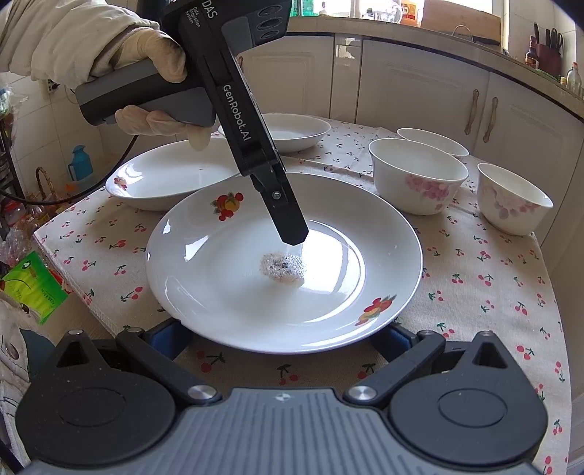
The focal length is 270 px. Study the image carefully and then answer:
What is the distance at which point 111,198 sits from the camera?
29.1cm

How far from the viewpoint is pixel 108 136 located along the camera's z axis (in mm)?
1398

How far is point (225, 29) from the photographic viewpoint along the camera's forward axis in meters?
0.12

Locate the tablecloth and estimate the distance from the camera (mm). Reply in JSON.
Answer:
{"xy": [492, 278], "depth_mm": 183}

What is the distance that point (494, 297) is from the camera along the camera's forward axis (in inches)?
6.55

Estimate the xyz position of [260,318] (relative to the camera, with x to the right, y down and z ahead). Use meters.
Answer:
(-0.013, 0.036, 0.142)

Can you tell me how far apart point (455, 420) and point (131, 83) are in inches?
9.78

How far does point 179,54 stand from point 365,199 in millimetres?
171

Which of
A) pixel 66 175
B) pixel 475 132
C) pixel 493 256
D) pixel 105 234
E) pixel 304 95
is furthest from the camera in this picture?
pixel 66 175

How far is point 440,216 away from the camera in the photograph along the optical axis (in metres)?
0.26

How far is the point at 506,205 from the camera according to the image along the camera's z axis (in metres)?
0.21

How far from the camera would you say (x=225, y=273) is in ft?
0.54

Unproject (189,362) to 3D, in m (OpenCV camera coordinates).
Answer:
(-0.052, 0.061, 0.134)

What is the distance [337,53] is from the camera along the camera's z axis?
2.120 feet

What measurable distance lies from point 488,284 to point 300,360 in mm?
168

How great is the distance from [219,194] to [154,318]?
0.338 ft

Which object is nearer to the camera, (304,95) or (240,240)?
(240,240)

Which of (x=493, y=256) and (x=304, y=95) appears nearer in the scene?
(x=493, y=256)
